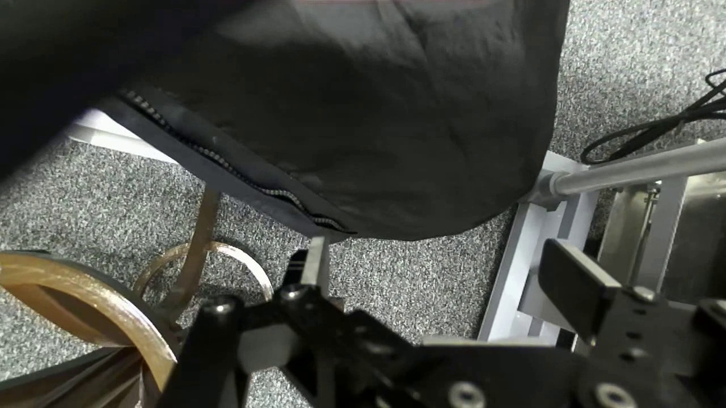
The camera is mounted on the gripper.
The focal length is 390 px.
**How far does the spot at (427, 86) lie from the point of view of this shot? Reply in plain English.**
The spot at (427, 86) has a depth from the camera of 14.9 centimetres.

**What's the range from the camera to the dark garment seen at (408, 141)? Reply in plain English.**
Measured from the camera, the dark garment seen at (408, 141) is 17.8 centimetres away.

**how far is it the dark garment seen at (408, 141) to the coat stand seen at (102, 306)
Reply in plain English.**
The dark garment seen at (408, 141) and the coat stand seen at (102, 306) are 23.6 centimetres apart.

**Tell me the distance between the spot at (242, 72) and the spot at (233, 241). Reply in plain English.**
The estimated distance from the spot at (233, 241) to the spot at (242, 72) is 72.9 centimetres.

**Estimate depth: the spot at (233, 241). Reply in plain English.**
As far as I can tell, the spot at (233, 241) is 82.7 centimetres from the camera.

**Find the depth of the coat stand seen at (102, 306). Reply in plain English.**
From where the picture was taken, the coat stand seen at (102, 306) is about 26.4 centimetres away.

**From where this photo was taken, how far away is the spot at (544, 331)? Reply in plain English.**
The estimated depth of the spot at (544, 331) from the camera is 79.8 centimetres.

